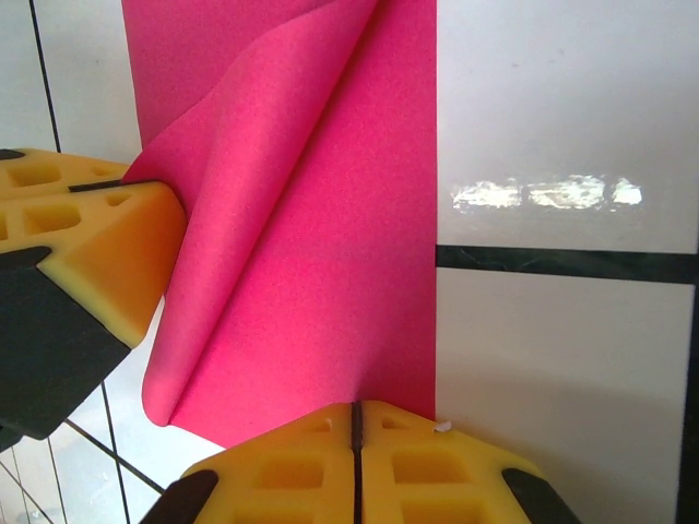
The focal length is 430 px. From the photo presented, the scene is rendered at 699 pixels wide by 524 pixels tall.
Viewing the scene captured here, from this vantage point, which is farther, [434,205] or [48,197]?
[48,197]

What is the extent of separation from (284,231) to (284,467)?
50 mm

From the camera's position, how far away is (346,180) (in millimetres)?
85

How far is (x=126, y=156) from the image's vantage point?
0.449 feet

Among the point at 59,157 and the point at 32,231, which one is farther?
the point at 59,157

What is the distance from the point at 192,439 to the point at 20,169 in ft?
0.314

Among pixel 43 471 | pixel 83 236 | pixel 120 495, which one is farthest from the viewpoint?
pixel 43 471

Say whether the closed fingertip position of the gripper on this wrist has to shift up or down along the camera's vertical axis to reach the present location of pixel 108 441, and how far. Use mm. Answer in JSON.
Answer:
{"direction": "down", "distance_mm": 46}

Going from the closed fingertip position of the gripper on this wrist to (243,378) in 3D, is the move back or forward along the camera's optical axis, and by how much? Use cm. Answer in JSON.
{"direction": "forward", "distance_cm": 2.5}

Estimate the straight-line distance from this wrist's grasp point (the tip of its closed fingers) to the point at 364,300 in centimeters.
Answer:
2.8

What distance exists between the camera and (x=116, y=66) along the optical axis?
13.0 cm

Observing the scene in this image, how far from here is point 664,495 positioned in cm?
6.1

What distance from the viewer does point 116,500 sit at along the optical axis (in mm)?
205

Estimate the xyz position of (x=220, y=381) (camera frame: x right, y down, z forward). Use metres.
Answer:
(-0.038, 0.034, 0.125)

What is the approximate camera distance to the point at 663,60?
52mm

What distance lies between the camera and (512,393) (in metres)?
0.072

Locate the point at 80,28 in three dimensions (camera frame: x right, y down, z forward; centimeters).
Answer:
(-8.8, -7.8, 13.9)

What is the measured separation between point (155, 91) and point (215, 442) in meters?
0.106

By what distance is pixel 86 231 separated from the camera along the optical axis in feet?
0.298

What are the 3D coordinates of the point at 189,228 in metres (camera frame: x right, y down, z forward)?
(-0.037, -0.009, 0.101)

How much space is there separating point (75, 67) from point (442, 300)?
15.0cm

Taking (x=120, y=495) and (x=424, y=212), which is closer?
(x=424, y=212)

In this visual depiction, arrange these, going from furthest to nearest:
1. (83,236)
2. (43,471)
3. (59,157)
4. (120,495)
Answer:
1. (43,471)
2. (120,495)
3. (59,157)
4. (83,236)

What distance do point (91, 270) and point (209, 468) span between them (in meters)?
0.051

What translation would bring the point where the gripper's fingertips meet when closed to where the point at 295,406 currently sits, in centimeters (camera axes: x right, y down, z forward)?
(-1.5, 0.1, 1.4)

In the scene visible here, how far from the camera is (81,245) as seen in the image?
8.8 centimetres
